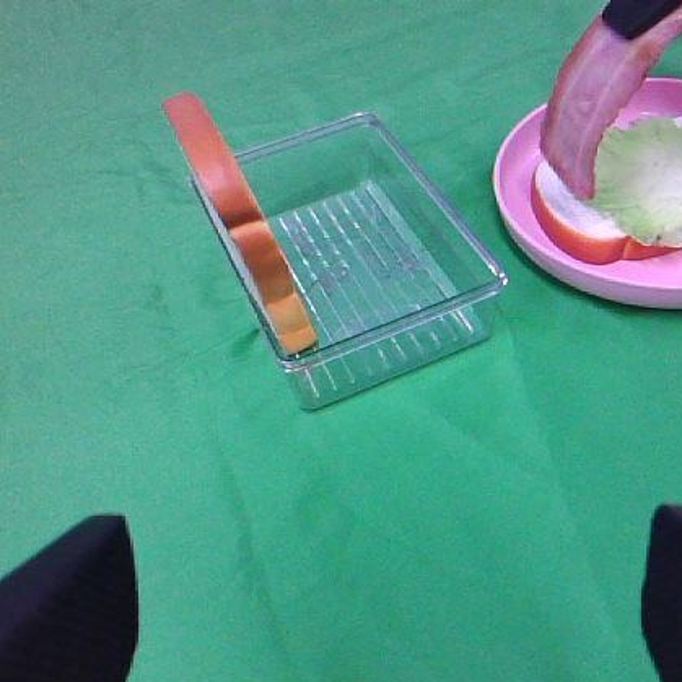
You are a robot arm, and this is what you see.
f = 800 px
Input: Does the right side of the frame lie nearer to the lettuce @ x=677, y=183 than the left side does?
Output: yes
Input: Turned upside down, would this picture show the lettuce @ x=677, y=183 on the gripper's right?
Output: no
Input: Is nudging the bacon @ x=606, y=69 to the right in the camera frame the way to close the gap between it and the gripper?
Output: no
